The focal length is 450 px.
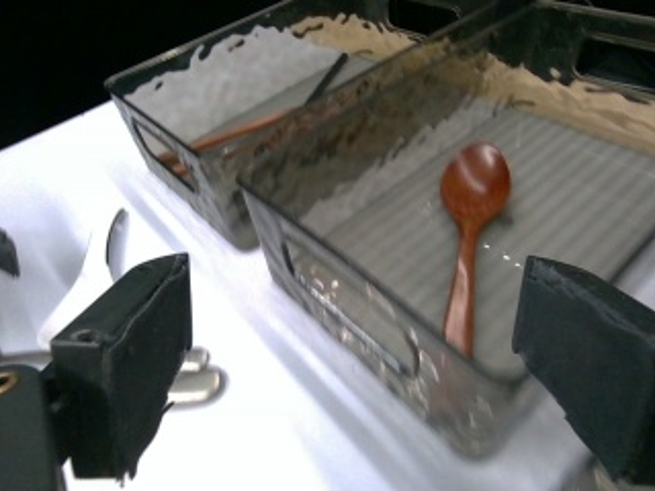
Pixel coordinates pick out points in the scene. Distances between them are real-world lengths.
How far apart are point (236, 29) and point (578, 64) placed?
26.1cm

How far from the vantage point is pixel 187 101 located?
36.7cm

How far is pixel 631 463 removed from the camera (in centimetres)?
6.9

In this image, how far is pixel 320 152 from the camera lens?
248mm

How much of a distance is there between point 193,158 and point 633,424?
0.225 meters

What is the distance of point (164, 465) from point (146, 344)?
16.2cm

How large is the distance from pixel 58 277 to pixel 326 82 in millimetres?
286

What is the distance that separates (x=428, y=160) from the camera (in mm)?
326

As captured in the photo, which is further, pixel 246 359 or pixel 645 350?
pixel 246 359

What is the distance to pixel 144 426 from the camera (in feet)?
0.236

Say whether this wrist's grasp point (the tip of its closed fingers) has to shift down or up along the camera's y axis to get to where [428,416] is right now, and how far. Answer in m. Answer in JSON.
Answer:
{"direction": "down", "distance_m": 0.066}

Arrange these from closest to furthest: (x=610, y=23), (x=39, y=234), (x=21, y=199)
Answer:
(x=610, y=23) → (x=39, y=234) → (x=21, y=199)

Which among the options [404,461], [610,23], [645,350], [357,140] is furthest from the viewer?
[610,23]

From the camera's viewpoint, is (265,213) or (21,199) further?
(21,199)

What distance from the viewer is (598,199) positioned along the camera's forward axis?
0.279m

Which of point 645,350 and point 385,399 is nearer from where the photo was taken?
point 645,350

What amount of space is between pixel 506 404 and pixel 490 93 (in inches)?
10.26

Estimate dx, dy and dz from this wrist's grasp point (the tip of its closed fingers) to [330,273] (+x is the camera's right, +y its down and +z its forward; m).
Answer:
(-0.003, 0.005, 0.073)

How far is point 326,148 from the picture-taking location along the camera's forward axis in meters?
0.250

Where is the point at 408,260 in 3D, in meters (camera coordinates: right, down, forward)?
(0.047, 0.009, 0.265)

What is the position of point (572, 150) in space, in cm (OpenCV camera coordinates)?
(16.9, -6.6, 31.4)

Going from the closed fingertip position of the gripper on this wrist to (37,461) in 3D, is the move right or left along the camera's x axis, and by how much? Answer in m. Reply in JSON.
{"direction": "left", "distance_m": 0.035}

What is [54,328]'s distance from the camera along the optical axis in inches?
9.70

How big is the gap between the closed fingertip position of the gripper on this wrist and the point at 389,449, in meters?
0.118

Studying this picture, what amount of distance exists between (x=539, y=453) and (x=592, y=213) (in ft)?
0.501

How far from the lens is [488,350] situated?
22.0cm

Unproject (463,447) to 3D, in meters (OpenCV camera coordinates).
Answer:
(0.055, 0.082, 0.183)
